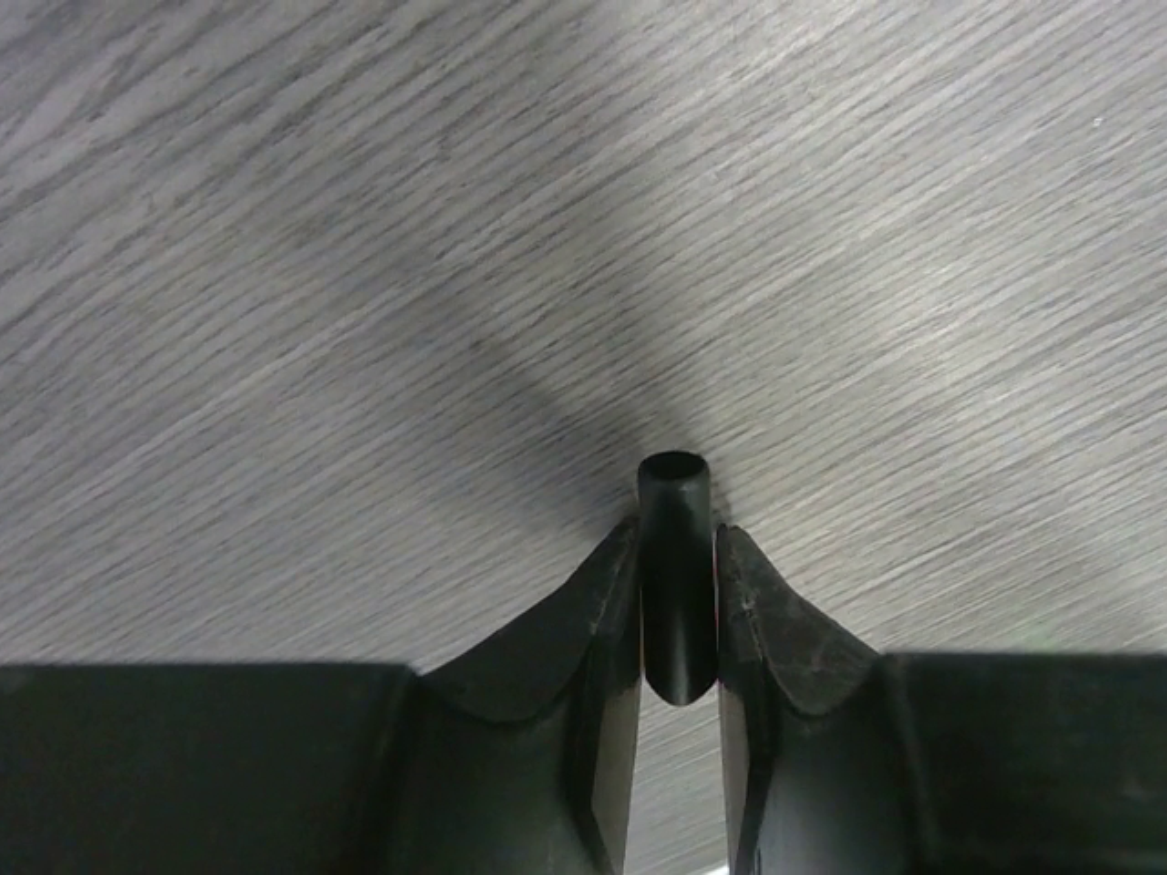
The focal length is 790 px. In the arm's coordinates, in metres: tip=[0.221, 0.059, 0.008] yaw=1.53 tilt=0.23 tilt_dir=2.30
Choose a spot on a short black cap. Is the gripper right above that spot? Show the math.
Short black cap: at (677, 611)
Where the gripper would land: (675, 536)
Offset right in the picture ≈ -0.003 m
Offset up in the picture ≈ 0.011 m (as if seen from straight overhead; perspective puts the point's pixel below the landing spot)
Picture right, in the arm's axes = (cos(yaw), sin(yaw)) = (cos(1.53), sin(1.53)) = (0.041, 0.999)
Picture up, in the arm's axes = (-sin(yaw), cos(yaw)) = (-0.999, 0.041)
Move = offset right × picture right + offset up × picture up = -0.003 × (0.041, 0.999) + 0.011 × (-0.999, 0.041) = (-0.011, -0.003) m
Goal = tip + move = (0.221, 0.059) + (-0.011, -0.003) = (0.210, 0.056) m
Length of the move = √((-0.011)² + (-0.003)²) = 0.011 m
Lined up (within 0.02 m)? 0.011 < 0.02, so yes
